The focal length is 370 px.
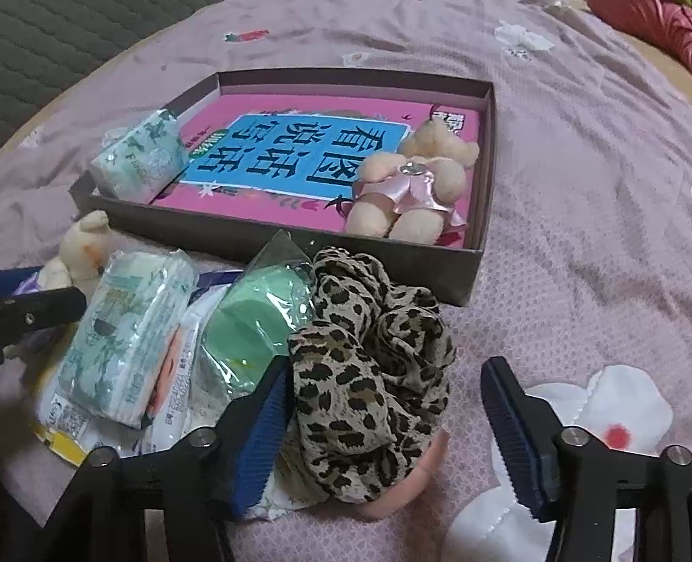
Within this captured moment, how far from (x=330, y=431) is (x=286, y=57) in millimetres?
460

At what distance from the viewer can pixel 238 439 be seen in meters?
0.078

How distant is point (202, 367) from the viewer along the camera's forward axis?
0.137m

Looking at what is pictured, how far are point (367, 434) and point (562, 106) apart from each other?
35.2 cm

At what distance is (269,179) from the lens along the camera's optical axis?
0.251 m

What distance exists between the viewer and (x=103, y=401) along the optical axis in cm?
11.6

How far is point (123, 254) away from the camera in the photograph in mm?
158

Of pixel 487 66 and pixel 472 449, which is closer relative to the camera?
pixel 472 449

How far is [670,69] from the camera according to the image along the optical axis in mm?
431

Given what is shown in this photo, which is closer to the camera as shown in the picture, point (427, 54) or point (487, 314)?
point (487, 314)

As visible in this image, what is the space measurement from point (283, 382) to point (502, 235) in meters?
0.157

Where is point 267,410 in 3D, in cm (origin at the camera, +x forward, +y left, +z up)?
(9.2, 2.1, -3.3)

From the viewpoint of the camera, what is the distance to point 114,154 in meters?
0.207

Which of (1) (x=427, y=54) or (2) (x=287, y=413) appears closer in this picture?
(2) (x=287, y=413)

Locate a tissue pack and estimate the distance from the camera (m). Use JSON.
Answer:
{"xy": [126, 328], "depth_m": 0.129}

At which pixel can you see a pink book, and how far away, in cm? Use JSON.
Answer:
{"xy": [302, 153], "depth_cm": 27.0}

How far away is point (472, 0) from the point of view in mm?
557

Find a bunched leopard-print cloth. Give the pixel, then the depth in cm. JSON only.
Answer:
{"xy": [369, 353], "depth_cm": 11.8}

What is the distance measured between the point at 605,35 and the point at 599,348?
63.7 centimetres

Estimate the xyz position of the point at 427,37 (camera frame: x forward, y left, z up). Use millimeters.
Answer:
(416, -100, 326)
